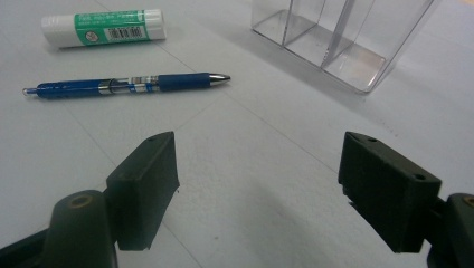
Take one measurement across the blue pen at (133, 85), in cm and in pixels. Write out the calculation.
Real span ~ 15.6 cm
Edges: (24, 92), (229, 79)
Apparent span = sqrt((229 - 24)**2 + (92 - 79)**2) = 205 px
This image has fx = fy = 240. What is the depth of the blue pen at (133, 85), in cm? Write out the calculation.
Depth = focal length * real span / apparent span = 240 * 15.6 / 205 = 18.3 cm
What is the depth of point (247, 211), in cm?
14.1
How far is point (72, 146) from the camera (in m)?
0.163
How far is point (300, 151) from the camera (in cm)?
16.6
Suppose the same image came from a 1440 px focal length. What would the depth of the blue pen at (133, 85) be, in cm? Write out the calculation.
Depth = focal length * real span / apparent span = 1440 * 15.6 / 205 = 109.6 cm
